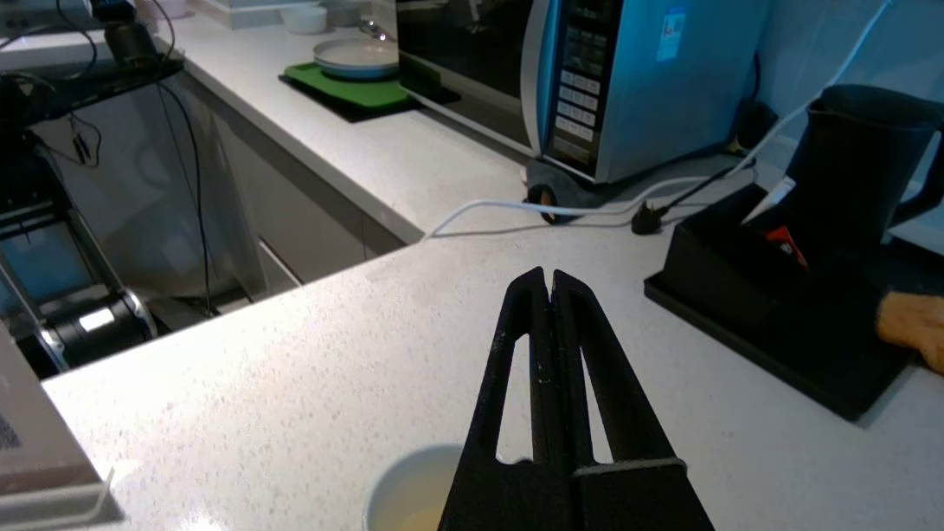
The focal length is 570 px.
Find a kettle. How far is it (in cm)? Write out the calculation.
Position in the image: (870, 131)
Endpoints: (846, 248), (899, 93)
Size in pixels = sqrt((899 - 846)^2 + (248 - 93)^2) = 164 px
Physical size ≈ 16.9 cm
Distance from the camera = focal length * physical size / size in pixels = 570 * 16.9 / 164 = 58.7 cm
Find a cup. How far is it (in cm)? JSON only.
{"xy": [405, 505], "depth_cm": 30.9}
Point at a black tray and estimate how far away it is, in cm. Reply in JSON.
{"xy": [786, 313], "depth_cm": 53.4}
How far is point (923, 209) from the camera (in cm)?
67.0
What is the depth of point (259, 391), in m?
0.480
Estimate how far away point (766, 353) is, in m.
0.531
